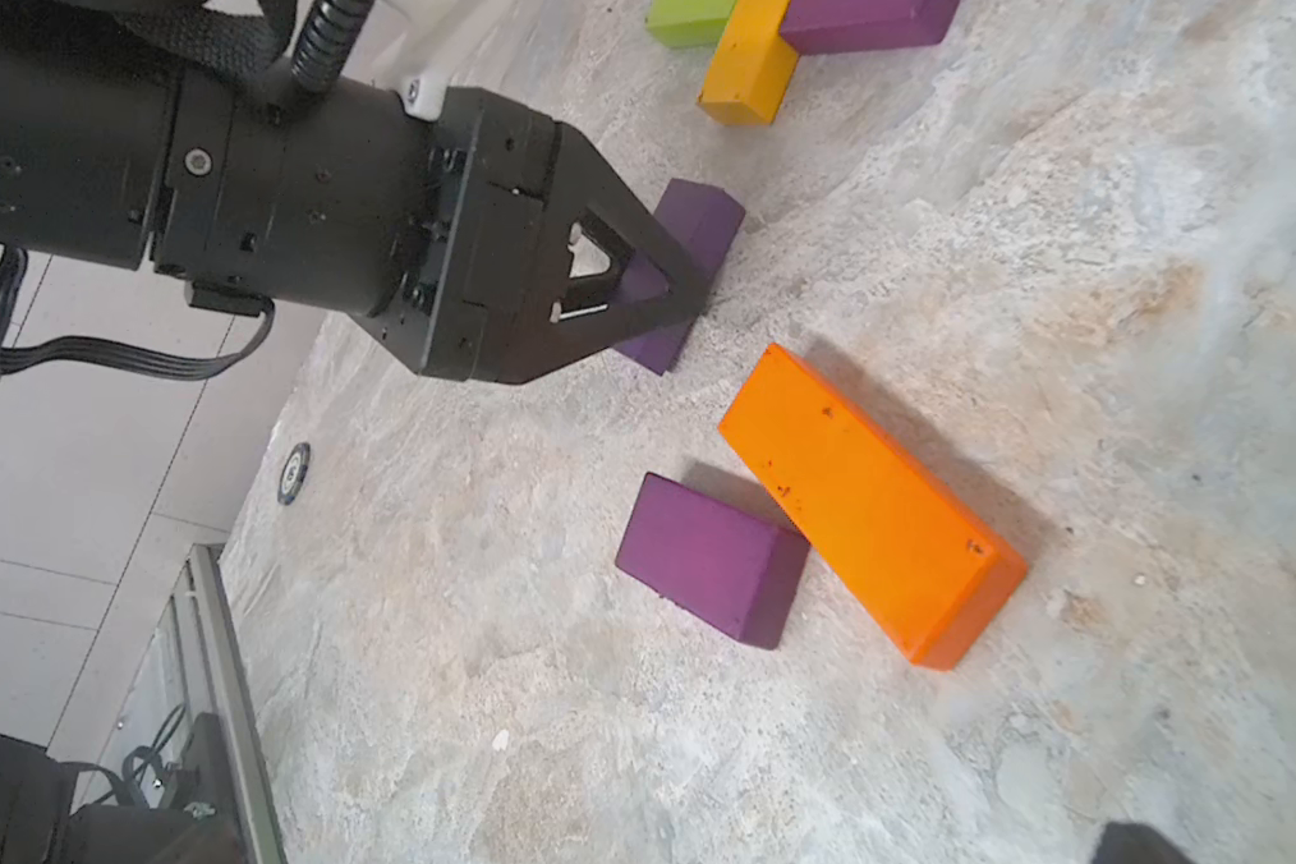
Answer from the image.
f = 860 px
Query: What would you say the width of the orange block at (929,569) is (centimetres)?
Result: 3.0
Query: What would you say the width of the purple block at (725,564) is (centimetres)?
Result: 2.9
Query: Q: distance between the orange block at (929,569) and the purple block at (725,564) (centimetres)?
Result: 6.2
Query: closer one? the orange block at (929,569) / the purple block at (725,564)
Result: orange block
